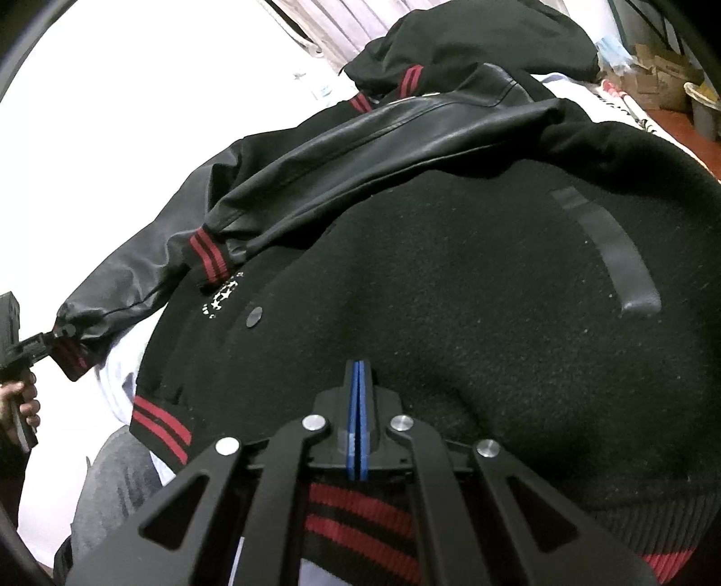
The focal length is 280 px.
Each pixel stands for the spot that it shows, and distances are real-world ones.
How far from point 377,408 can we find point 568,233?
0.117 metres

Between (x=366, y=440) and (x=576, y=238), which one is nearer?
(x=366, y=440)

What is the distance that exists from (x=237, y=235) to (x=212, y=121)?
34.06 inches

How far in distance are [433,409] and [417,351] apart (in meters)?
0.025

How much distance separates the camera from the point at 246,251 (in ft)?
1.003

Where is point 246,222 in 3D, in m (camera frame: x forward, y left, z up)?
(0.317, 0.143, 0.096)

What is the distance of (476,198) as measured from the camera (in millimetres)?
151

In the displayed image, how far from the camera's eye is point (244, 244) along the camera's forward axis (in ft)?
1.048

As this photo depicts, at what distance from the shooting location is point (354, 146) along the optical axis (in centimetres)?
28.7

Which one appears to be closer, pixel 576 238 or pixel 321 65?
pixel 576 238

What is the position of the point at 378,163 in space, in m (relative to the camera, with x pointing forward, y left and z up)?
(0.248, -0.018, 0.132)

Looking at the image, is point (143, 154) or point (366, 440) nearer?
point (366, 440)

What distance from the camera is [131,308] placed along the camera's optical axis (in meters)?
0.323

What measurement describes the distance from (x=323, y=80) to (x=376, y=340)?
6.104ft

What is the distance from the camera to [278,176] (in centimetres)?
30.1

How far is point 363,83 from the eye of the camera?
1.546 ft

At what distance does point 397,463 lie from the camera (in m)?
0.064
